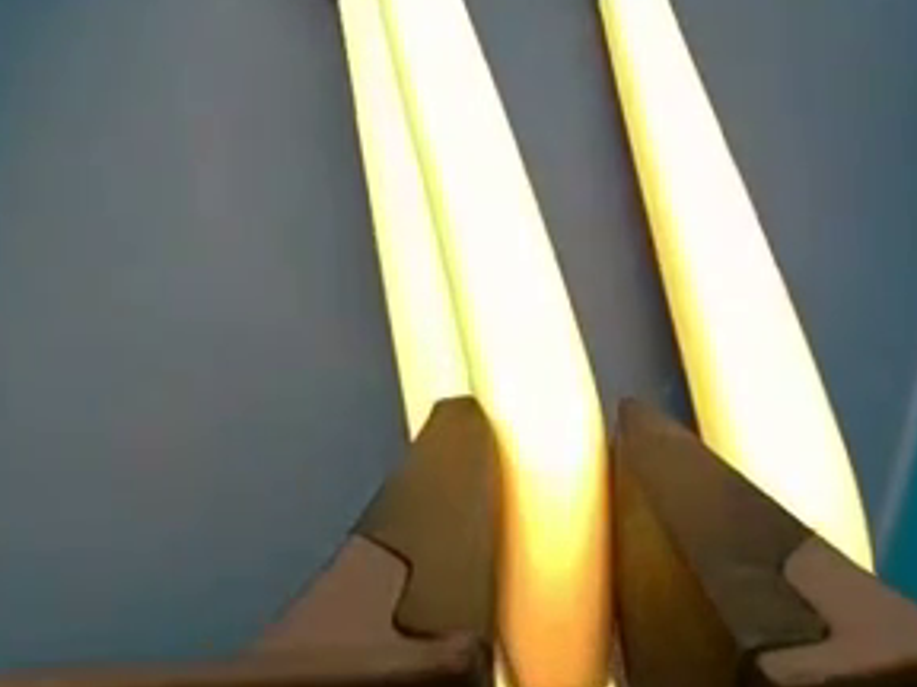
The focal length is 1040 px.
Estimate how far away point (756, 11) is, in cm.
17.2
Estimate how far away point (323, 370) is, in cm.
15.4
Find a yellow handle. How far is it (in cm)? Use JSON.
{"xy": [756, 376], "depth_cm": 13.8}
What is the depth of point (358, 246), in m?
0.158
